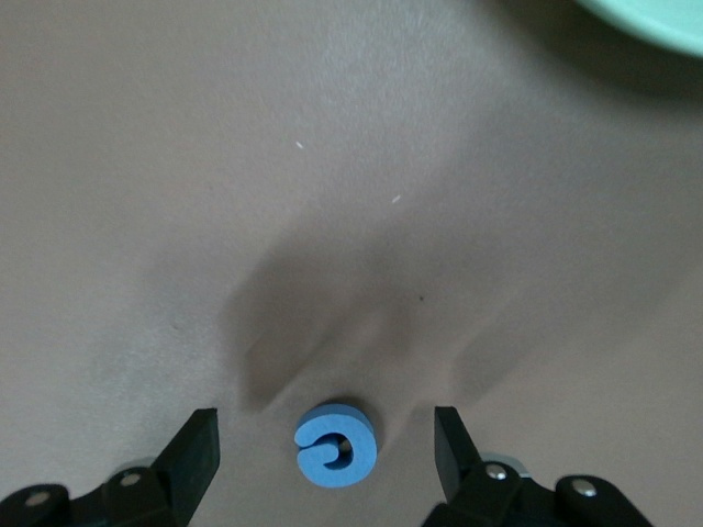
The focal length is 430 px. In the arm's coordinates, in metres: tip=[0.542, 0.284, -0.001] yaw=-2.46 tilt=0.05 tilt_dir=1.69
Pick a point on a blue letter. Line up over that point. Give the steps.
Blue letter: at (337, 445)
Going straight down, the gripper lands at: (326, 419)
Error right in the picture ≈ 0.004 m
Error up in the picture ≈ -0.009 m
Picture right, in the arm's axes = (cos(yaw), sin(yaw)) = (cos(-2.46), sin(-2.46)) = (-0.777, -0.630)
Picture up, in the arm's axes = (-sin(yaw), cos(yaw)) = (0.630, -0.777)
Move = error right × picture right + error up × picture up = 0.004 × (-0.777, -0.630) + (-0.009) × (0.630, -0.777) = (-0.009, 0.004) m
Target = tip + move = (0.542, 0.284) + (-0.009, 0.004) = (0.533, 0.288) m
Length of the move = √((-0.009)² + 0.004²) = 0.010 m
Lined up to begin with (within 0.02 m)? 0.010 < 0.02, so yes
